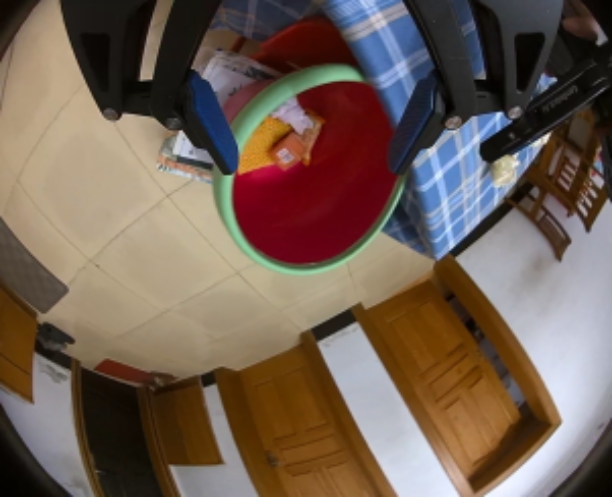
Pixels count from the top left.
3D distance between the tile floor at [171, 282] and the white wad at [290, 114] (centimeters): 90.4
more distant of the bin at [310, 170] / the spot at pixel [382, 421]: spot at pixel [382, 421]
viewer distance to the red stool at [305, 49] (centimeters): 23.3
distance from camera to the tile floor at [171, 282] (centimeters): 91.1
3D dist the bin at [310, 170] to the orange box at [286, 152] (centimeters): 6.1
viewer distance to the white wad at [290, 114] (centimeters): 36.1
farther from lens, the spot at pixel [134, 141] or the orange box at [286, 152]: spot at pixel [134, 141]
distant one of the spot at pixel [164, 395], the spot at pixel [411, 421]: spot at pixel [164, 395]
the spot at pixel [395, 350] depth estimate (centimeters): 164.1
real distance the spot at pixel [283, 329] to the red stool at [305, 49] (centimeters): 165.5
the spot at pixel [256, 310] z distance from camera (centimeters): 130.0
